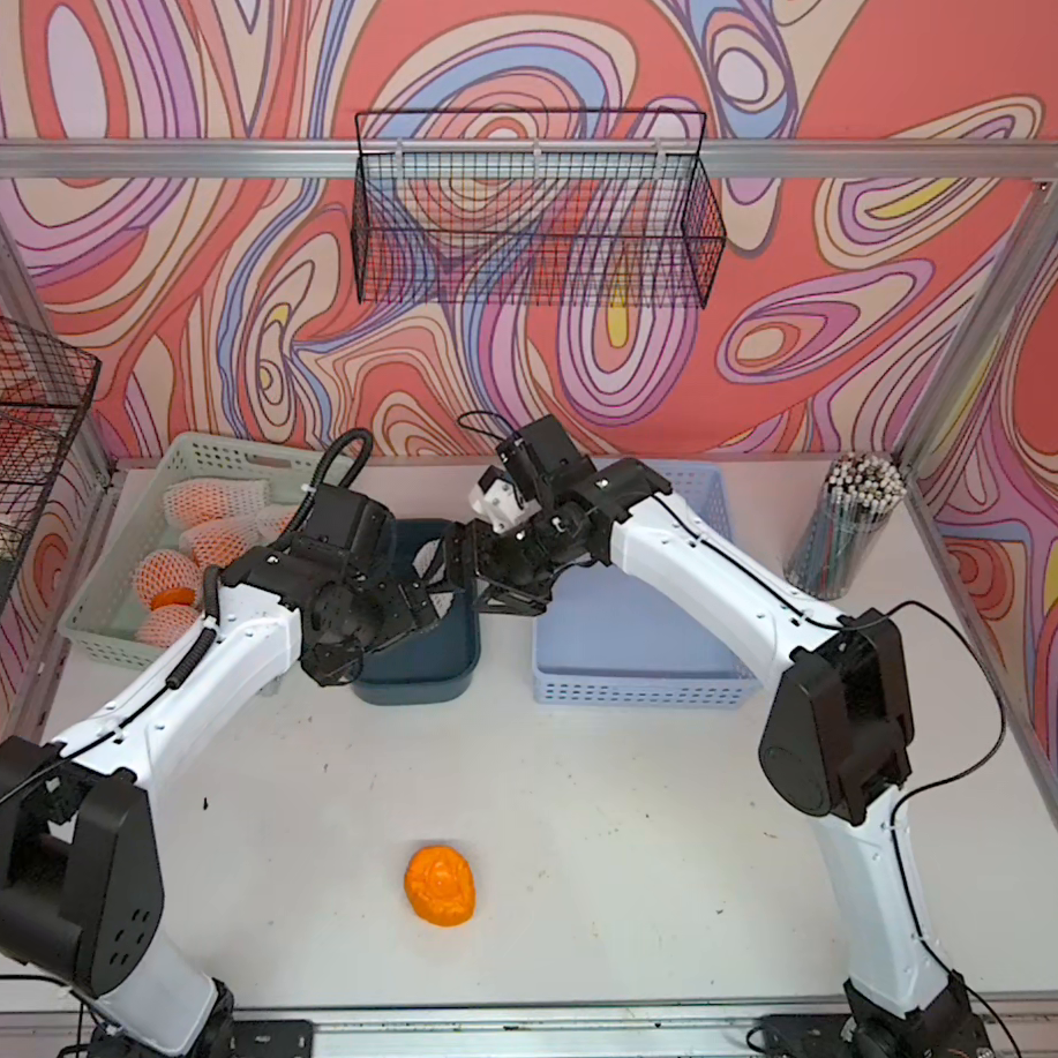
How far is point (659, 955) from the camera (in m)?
0.818
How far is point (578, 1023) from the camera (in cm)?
78.2
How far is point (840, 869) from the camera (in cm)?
62.0
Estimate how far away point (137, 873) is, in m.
0.452
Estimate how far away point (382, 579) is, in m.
0.798
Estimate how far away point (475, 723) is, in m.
0.990
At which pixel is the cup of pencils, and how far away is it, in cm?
(857, 495), 94.2 cm
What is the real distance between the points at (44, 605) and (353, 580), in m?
0.599
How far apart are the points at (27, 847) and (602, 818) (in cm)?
58.2
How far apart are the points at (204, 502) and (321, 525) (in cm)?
45.0
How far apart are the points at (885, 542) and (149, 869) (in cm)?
87.2
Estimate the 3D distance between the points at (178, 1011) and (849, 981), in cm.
52.0
